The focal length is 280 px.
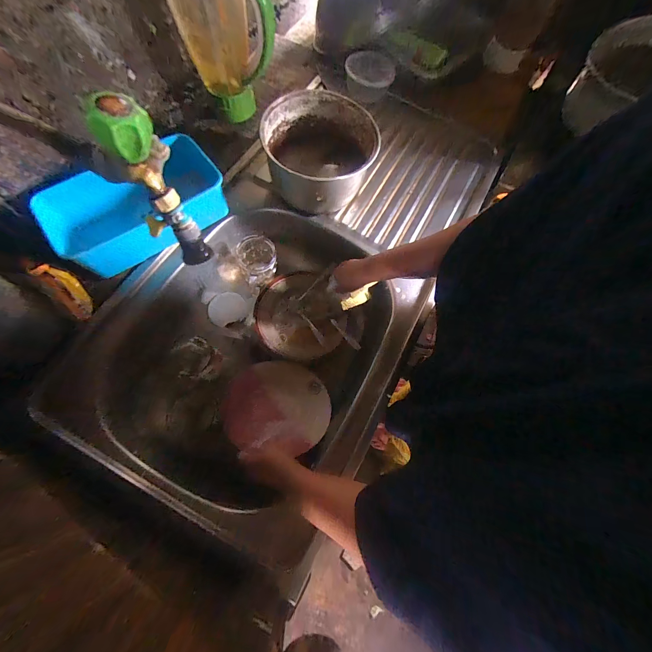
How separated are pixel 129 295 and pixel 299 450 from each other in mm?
409

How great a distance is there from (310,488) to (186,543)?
0.679ft

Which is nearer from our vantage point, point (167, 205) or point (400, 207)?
point (167, 205)

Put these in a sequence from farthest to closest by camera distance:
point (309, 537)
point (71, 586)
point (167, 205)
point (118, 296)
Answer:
point (118, 296)
point (309, 537)
point (167, 205)
point (71, 586)

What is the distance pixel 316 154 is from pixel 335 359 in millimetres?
440

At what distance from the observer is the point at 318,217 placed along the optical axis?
0.580 metres

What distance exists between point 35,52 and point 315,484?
71.6 cm

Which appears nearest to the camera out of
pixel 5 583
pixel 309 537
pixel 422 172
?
pixel 5 583

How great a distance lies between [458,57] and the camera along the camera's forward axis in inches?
27.11

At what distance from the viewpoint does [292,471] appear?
0.391 m

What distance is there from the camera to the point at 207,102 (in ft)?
2.140

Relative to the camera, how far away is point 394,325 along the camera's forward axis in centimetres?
51.4

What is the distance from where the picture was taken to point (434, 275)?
451 mm

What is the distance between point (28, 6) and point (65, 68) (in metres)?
0.064

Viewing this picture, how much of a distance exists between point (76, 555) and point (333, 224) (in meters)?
0.585

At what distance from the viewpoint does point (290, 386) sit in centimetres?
58.4

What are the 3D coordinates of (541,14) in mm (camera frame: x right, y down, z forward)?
(541, -780, 707)

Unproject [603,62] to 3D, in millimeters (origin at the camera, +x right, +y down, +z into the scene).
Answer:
(572, -545, 582)

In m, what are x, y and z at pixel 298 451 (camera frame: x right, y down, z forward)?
(-0.049, 0.222, 0.501)

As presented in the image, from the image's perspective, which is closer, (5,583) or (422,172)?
(5,583)

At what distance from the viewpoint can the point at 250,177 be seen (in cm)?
58.2

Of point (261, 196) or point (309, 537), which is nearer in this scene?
point (309, 537)

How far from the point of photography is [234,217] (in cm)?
56.8
